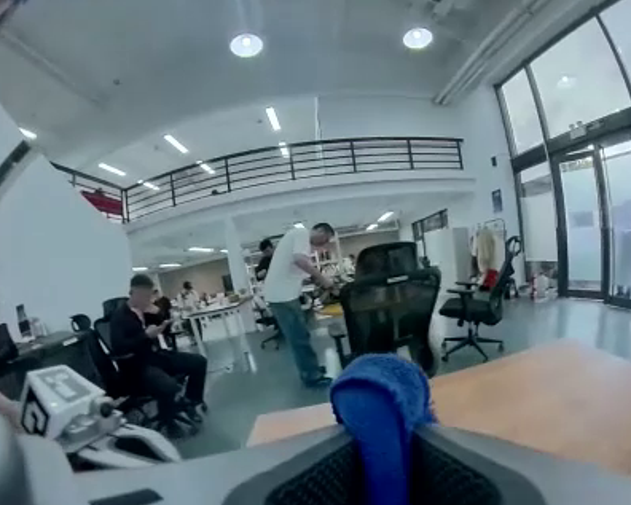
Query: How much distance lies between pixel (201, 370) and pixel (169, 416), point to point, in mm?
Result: 462 millimeters
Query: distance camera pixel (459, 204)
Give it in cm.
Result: 549.6 centimeters
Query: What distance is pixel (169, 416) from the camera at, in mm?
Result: 1615 millimeters
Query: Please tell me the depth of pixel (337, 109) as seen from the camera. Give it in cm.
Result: 552.2 centimeters
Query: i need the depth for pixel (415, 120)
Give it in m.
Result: 5.281 meters
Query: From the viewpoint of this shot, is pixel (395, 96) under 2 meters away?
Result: nope
